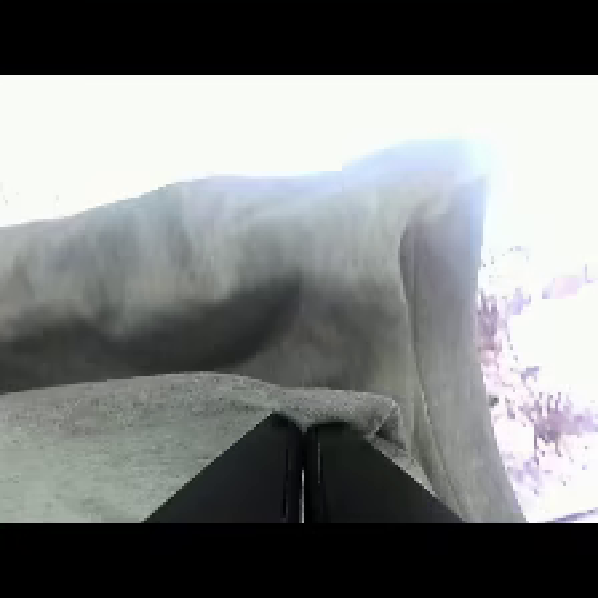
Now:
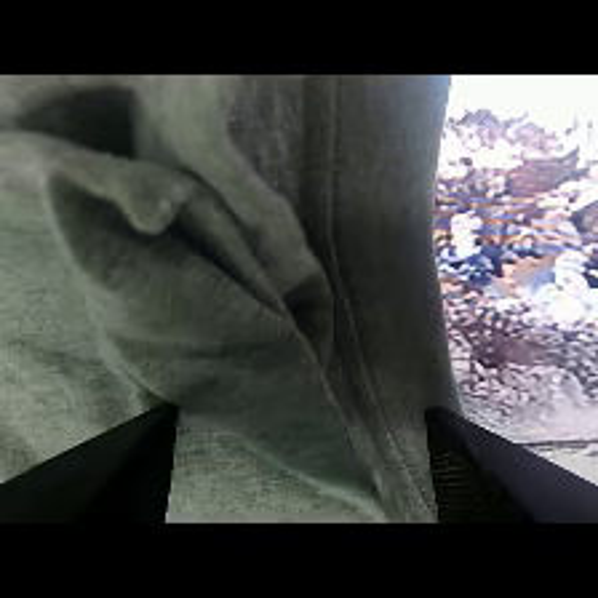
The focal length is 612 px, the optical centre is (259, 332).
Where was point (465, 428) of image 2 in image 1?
on the gripper
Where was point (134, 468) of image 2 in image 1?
on the gripper
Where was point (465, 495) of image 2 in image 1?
on the gripper
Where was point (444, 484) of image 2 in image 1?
moved
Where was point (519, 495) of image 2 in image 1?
on the gripper
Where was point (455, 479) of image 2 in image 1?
on the gripper
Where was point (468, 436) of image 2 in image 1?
on the gripper
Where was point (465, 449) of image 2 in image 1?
on the gripper
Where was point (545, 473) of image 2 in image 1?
on the gripper
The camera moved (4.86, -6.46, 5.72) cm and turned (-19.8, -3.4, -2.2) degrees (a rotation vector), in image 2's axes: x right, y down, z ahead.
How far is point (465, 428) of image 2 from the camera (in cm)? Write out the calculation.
Same point in image 1: it moves with the camera, so can't triangulate
Depth ≈ 14.8 cm
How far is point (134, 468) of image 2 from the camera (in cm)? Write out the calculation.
Same point in image 1: it moves with the camera, so can't triangulate
Depth ≈ 13.5 cm
